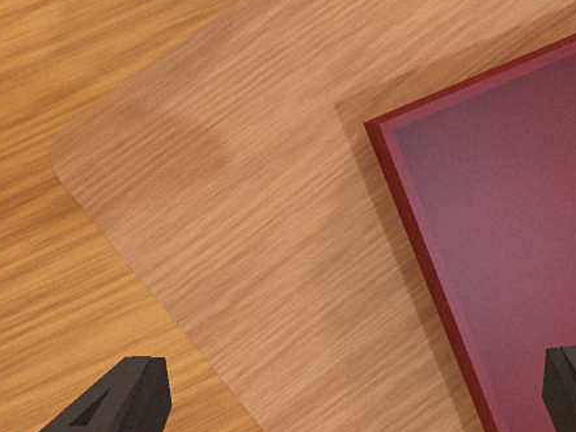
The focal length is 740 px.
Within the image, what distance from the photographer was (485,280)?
246mm

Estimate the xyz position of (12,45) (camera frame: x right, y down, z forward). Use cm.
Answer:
(-8.0, -5.0, 22.7)

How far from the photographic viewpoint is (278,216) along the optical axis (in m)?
0.240

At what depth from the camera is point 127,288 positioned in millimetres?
239

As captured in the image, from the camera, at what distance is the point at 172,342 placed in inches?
9.57

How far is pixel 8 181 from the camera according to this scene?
23.2cm

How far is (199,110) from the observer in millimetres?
233

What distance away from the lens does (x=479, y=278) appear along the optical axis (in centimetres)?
24.6

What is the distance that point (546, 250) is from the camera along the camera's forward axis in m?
0.246

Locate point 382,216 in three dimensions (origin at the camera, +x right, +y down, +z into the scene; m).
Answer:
(0.031, 0.000, 0.243)

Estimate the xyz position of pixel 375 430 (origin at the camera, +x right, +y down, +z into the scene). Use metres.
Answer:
(0.030, 0.074, 0.253)

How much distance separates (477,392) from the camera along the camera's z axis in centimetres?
23.8
